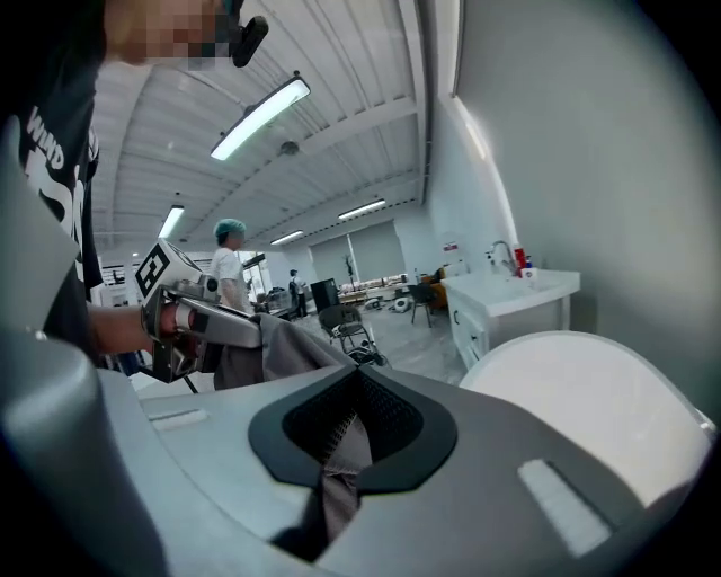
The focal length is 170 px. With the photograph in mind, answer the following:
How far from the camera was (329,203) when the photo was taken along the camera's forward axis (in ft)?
12.355

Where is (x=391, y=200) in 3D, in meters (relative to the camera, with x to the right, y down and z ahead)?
(0.742, -2.139, 4.085)

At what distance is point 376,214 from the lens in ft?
14.086

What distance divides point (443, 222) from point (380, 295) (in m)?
2.482

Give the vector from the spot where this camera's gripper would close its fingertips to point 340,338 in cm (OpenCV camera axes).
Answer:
(-23.4, 56.1, 171.0)

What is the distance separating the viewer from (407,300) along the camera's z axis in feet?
11.989

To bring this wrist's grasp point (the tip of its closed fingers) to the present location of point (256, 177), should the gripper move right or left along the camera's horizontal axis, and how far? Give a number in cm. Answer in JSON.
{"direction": "left", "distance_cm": 157.8}

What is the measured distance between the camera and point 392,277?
443.2 cm

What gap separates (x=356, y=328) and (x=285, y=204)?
3075 millimetres

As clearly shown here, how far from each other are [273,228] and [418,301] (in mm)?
4156

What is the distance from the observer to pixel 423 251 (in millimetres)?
4215

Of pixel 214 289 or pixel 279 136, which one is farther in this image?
pixel 279 136

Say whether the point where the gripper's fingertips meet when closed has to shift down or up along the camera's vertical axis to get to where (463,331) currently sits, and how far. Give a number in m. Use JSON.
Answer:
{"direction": "down", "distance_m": 0.281}

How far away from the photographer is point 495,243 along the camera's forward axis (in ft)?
3.095

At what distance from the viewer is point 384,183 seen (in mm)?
3316

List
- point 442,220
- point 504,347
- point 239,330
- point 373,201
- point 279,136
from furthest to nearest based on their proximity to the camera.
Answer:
point 373,201 > point 442,220 > point 279,136 > point 504,347 > point 239,330

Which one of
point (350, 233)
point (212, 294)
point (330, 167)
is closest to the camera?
point (212, 294)

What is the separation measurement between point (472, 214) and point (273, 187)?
3.066 meters

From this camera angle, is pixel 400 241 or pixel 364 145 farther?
pixel 400 241

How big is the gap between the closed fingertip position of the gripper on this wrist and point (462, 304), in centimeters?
103.8

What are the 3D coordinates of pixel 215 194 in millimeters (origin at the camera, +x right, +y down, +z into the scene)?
(-2419, -1464, 2089)

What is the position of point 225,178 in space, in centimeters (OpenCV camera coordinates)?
(-202.4, -154.9, 187.3)

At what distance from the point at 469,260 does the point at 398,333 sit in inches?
56.92

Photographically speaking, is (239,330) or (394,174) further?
(394,174)

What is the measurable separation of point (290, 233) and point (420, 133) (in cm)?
368.9

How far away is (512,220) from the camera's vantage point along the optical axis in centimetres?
105.2

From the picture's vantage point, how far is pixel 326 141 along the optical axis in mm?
1673
